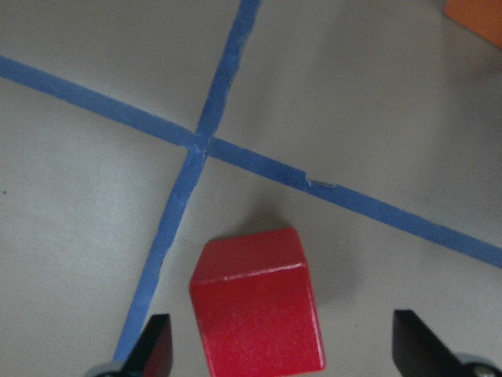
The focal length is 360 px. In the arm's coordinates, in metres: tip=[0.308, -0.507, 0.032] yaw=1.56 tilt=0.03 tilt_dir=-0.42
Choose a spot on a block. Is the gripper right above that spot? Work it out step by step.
Block: pixel (257, 311)
Where the gripper would land: (279, 320)
Error right in the image ≈ -0.009 m
Error up in the image ≈ 0.010 m
Image right, in the arm's axes = (cos(yaw), sin(yaw)) = (cos(1.56), sin(1.56)) = (0.011, 1.000)
Image up, in the arm's axes = (-sin(yaw), cos(yaw)) = (-1.000, 0.011)
Move = error right * image right + error up * image up = -0.009 * (0.011, 1.000) + 0.010 * (-1.000, 0.011) = (-0.010, -0.009) m
Goal = tip + move = (0.308, -0.507) + (-0.010, -0.009) = (0.298, -0.516) m
Length of the move = sqrt((-0.010)^2 + (-0.009)^2) = 0.013 m
Lined up (within 0.02 m)? 0.013 < 0.02, so yes
